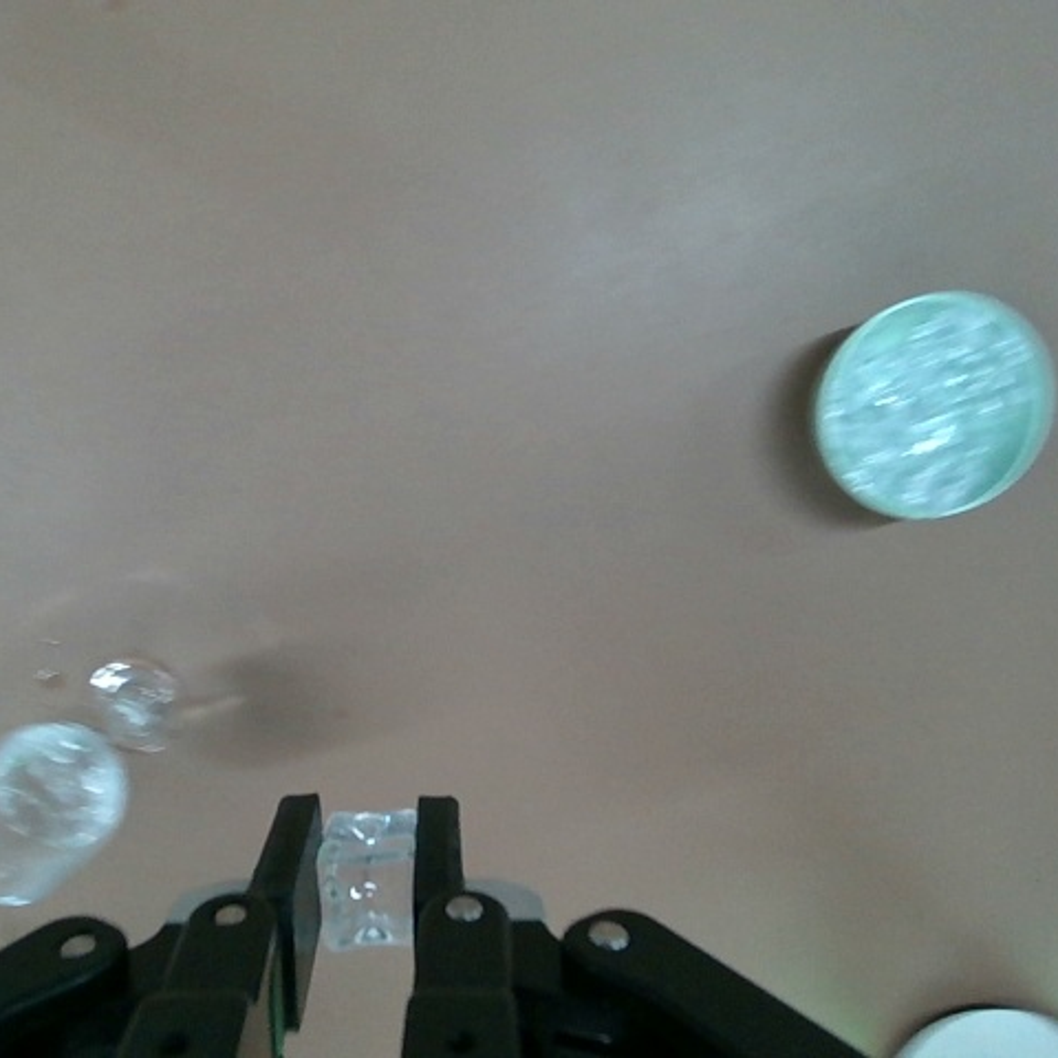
object width the green bowl (cm): 14.0
the green bowl observed depth (cm): 51.9
